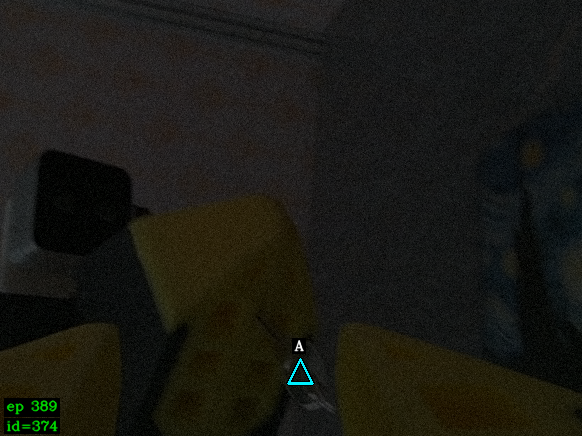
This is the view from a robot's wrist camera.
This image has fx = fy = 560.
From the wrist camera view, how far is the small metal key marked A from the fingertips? About 6.1 cm.
